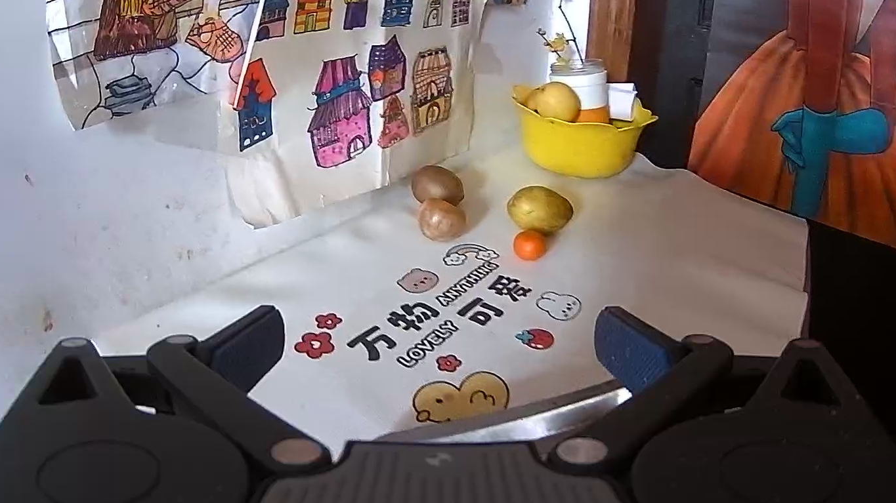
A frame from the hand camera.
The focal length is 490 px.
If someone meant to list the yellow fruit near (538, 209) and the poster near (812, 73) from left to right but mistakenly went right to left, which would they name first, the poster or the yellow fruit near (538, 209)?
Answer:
the poster
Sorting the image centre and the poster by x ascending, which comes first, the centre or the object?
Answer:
the centre
